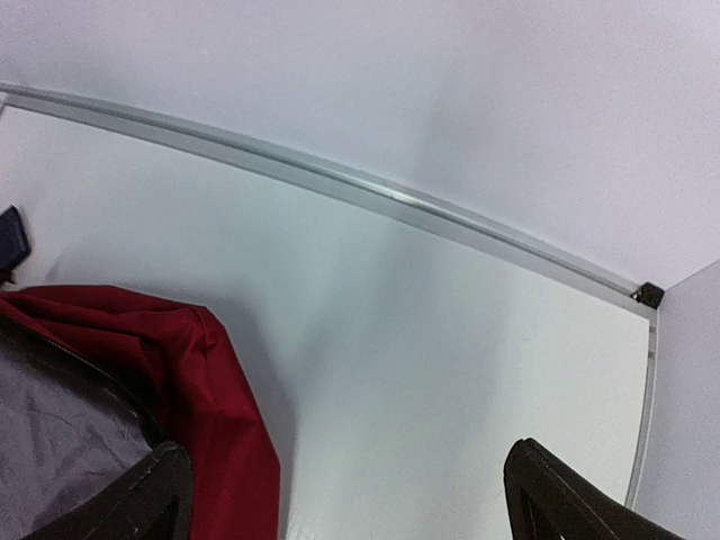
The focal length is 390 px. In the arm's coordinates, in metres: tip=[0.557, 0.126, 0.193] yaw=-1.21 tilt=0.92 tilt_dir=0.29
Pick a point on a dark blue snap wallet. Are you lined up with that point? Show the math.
Dark blue snap wallet: pixel (14, 239)
Spot straight below the gripper: (334, 453)
Gap right in the image ≈ -0.328 m
Gap up in the image ≈ 0.161 m
Image right, in the arm's axes = (cos(yaw), sin(yaw)) = (cos(-1.21), sin(-1.21)) = (0.353, -0.936)
Image up, in the arm's axes = (-sin(yaw), cos(yaw)) = (0.936, 0.353)
Move = gap right * image right + gap up * image up = -0.328 * (0.353, -0.936) + 0.161 * (0.936, 0.353) = (0.035, 0.364) m
Goal = tip + move = (0.557, 0.126) + (0.035, 0.364) = (0.592, 0.490) m
Distance to move = sqrt(0.035^2 + 0.364^2) = 0.366 m
Lined up (within 0.02 m)? 0.366 >= 0.02, so no
